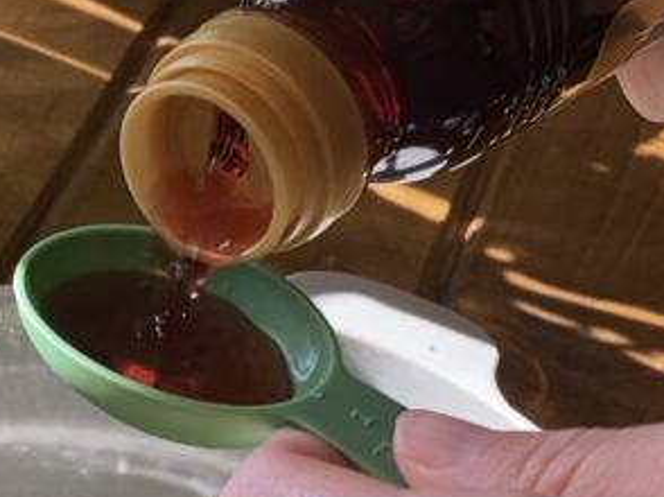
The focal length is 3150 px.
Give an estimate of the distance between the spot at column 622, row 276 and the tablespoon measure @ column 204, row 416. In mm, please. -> 214 mm
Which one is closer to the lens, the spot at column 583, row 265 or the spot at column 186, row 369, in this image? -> the spot at column 186, row 369
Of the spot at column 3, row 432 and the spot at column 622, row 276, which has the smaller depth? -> the spot at column 3, row 432
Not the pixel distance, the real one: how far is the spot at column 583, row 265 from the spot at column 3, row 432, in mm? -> 175 mm
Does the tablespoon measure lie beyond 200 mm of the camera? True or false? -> true
